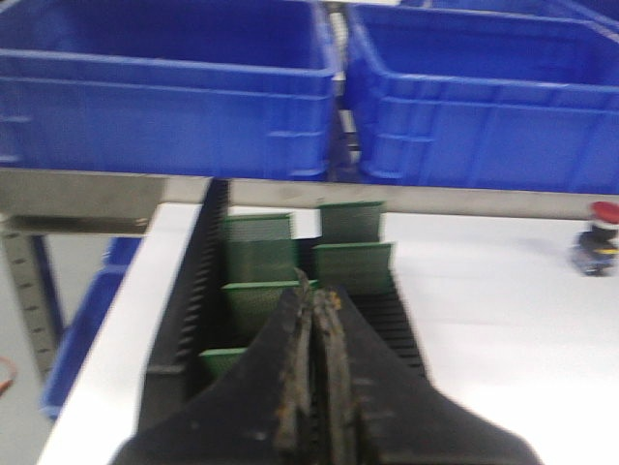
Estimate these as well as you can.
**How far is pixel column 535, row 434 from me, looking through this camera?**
33.9 centimetres

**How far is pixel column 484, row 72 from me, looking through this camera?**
84.8 centimetres

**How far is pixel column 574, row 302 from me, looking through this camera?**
47.9 centimetres

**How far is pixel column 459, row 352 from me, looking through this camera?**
40.7 centimetres

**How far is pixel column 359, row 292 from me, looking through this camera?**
40.8 centimetres

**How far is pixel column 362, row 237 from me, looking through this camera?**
45.1 centimetres

